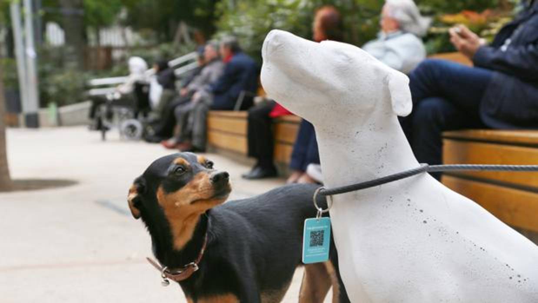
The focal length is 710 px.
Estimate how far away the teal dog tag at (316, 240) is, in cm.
234.2
